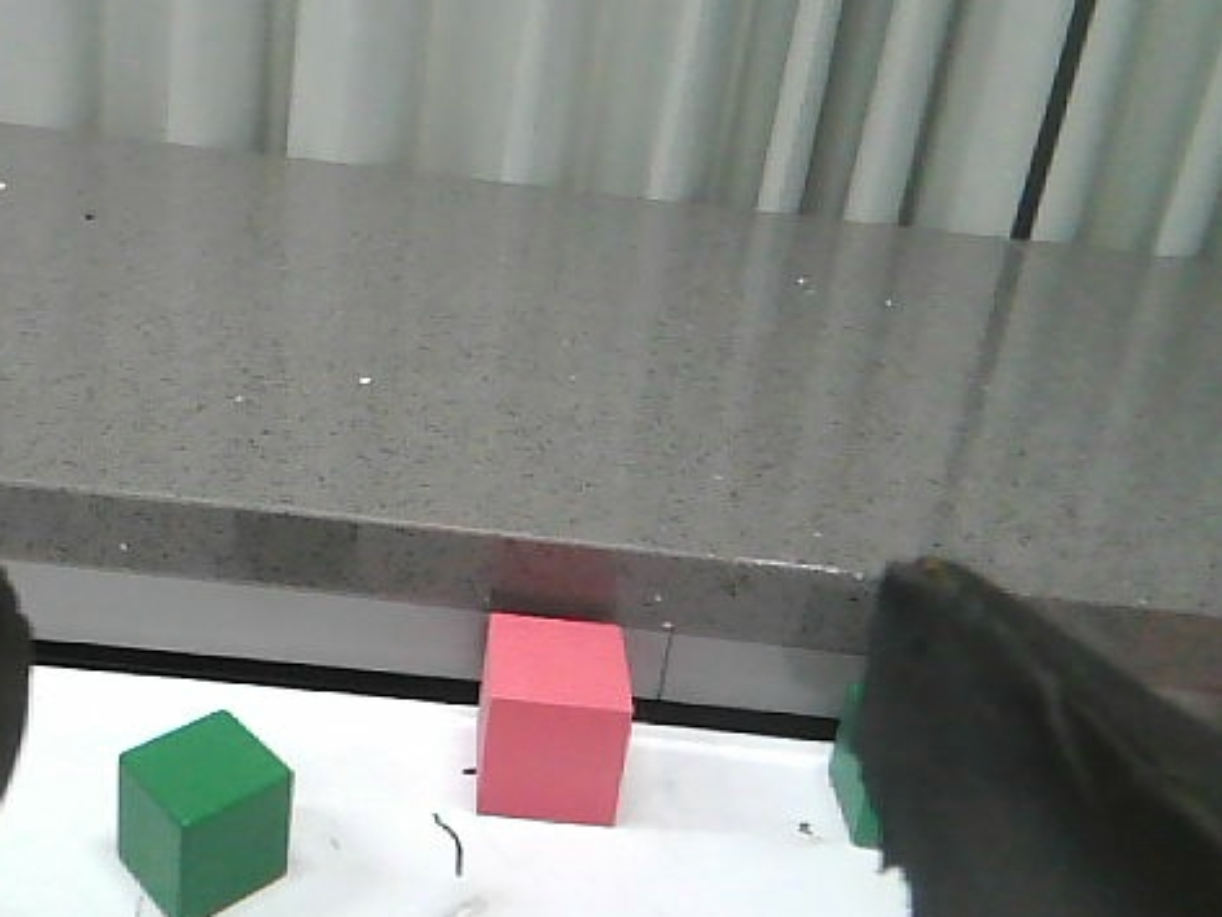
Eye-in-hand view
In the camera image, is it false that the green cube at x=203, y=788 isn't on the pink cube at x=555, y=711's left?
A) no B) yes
B)
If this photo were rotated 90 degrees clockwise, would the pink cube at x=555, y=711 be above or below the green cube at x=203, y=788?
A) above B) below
B)
